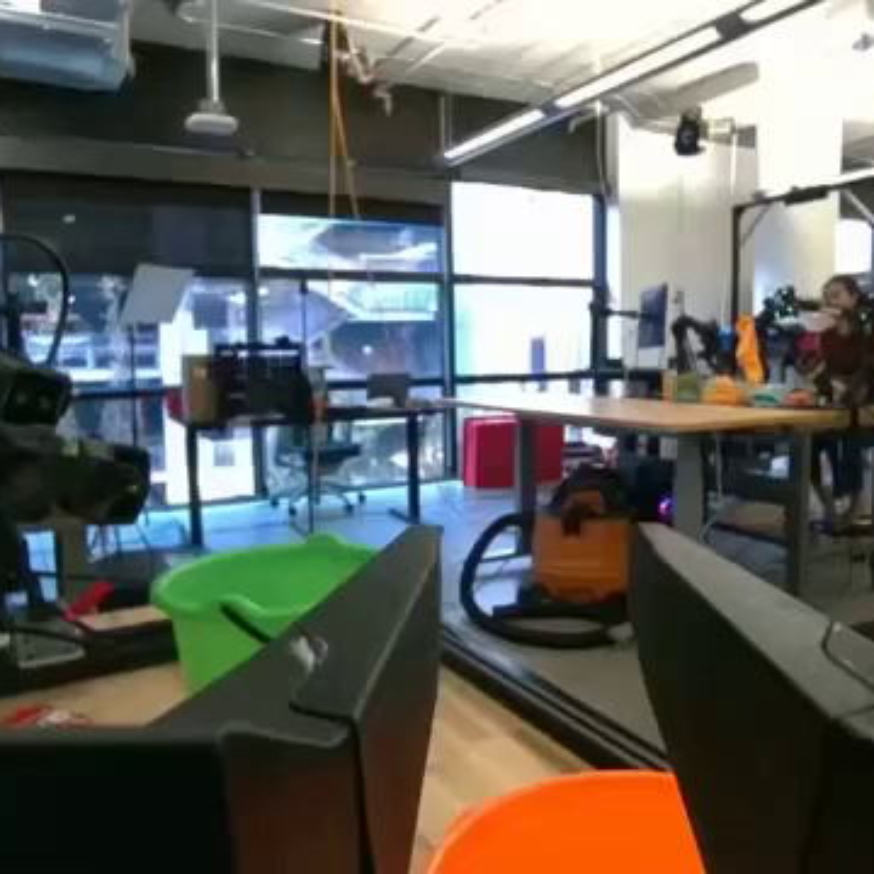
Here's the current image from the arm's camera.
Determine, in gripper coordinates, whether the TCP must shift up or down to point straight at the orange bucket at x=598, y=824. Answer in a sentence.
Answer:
In the gripper's own frame, pointing straight at the orange bucket at x=598, y=824 requires the gripper to move down.
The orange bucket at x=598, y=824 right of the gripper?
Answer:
yep
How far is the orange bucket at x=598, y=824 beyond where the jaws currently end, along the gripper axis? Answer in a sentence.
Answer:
The gripper's remaining advance to be level with the orange bucket at x=598, y=824 is 5.3 in.
